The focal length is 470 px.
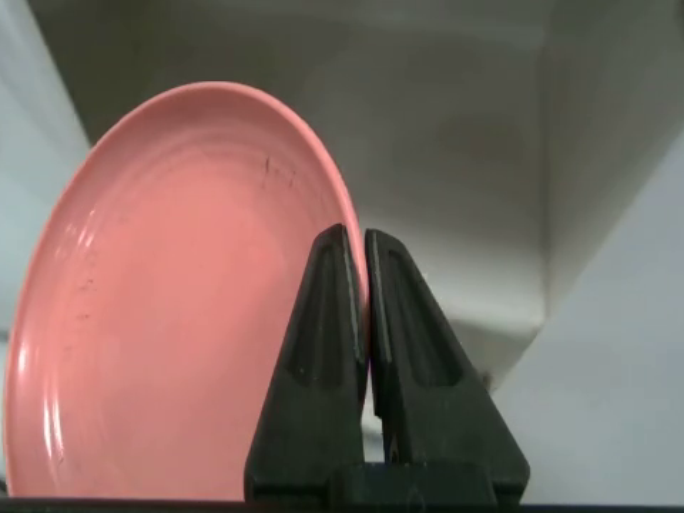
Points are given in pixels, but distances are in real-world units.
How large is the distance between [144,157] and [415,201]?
360 mm

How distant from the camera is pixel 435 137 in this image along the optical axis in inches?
22.28

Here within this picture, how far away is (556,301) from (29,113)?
1.444ft

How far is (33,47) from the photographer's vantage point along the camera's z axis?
29.9 cm

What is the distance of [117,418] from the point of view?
0.167m

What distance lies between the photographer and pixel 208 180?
0.157 m

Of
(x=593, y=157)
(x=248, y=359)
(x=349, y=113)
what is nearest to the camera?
(x=248, y=359)

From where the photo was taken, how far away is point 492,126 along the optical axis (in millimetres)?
587

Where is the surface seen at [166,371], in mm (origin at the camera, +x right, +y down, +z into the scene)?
(-61, 40, 159)

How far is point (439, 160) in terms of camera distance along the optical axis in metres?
0.540

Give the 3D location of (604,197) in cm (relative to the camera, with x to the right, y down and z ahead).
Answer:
(18.0, -4.1, 32.7)

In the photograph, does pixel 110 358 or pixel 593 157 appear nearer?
pixel 110 358

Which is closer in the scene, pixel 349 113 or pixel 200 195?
pixel 200 195

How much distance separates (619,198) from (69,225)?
1.022 ft

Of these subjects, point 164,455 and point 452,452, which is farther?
point 164,455

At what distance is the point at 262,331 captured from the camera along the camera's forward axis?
5.48 inches

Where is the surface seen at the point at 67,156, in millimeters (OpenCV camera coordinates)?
(-220, -81, 364)

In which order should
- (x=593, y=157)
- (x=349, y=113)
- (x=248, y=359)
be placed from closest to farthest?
(x=248, y=359) < (x=593, y=157) < (x=349, y=113)

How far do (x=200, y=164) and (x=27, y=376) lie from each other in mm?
110

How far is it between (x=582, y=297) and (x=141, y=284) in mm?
302

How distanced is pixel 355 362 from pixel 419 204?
1.398ft

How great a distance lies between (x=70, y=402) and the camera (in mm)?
176

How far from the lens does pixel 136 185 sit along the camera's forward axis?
0.571 ft
